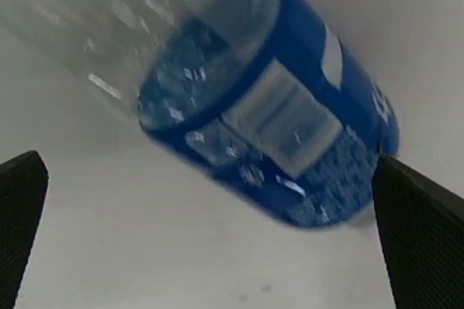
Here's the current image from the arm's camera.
Input: Sighting down the gripper, is the blue label within 0.01 metres of that line?
Output: no
Input: If the hand keeps moving straight where it points, how far until the fingertips are level with the blue label, in metres? Digits only.
Output: 0.013
